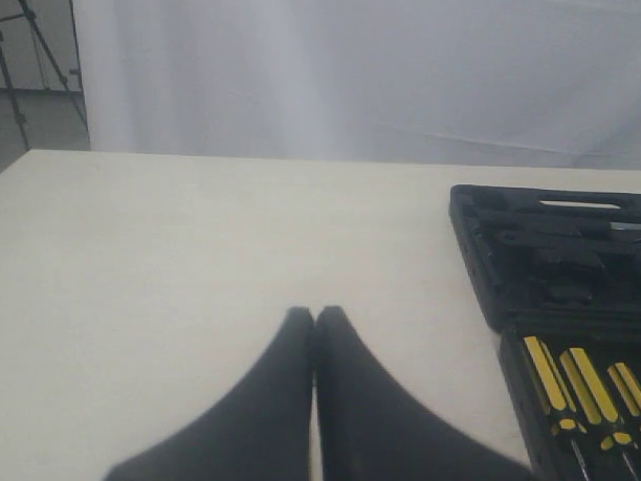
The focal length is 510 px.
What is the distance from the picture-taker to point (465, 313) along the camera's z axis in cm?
43.2

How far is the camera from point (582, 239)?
495 millimetres

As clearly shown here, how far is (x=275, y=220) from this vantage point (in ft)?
1.791

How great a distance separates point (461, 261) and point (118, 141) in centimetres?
71.2

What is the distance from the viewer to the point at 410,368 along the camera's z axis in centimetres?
38.0

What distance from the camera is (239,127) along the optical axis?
98.8cm

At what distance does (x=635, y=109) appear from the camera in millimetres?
1042

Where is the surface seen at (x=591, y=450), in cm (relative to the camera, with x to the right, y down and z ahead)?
(15.4, 11.9, 30.2)

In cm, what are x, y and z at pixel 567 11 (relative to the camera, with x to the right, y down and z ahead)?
(46.3, -43.1, 96.1)

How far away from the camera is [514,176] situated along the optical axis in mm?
679

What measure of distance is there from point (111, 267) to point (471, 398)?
319 millimetres

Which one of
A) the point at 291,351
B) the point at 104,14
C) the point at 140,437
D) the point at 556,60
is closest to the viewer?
the point at 291,351

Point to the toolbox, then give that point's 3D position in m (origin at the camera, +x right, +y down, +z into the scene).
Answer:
(551,250), at (0.204, 0.009, 0.460)

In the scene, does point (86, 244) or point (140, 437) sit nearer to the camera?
point (140, 437)

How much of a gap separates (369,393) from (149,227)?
0.480 m

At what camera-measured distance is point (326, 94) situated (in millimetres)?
987

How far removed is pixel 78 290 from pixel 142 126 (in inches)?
23.48

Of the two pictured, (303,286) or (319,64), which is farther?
(319,64)
